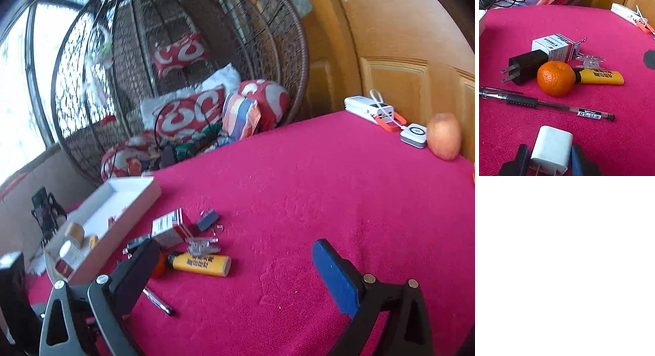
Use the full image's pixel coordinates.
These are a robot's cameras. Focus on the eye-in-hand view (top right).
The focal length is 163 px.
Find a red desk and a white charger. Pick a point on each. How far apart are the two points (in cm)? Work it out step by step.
Red desk: pixel (643, 123), depth ≈ 17.7 cm
White charger: pixel (550, 149), depth ≈ 11.5 cm
Gap across the image ≈ 11.6 cm
Depth gap = 17.7 - 11.5 = 6.2 cm
Distance = √(gap across the image² + depth gap²) = √(11.6² + 6.2²) = 13.2 cm
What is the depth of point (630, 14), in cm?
47.9
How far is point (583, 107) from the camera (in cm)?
17.4
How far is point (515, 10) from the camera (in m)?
0.353
